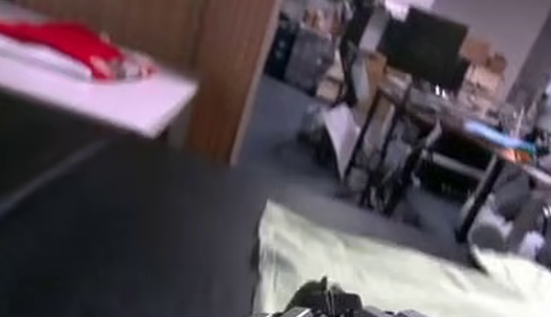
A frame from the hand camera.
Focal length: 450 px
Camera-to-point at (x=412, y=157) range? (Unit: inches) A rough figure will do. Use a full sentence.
The camera is separated from the point at (x=412, y=157) by 90 in.

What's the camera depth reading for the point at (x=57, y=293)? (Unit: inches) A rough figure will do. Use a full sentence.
The distance from the camera to the point at (x=57, y=293) is 13 in.

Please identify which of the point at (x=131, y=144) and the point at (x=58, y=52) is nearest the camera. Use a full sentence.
Comparing the point at (x=131, y=144) with the point at (x=58, y=52), the nearer to the camera is the point at (x=131, y=144).

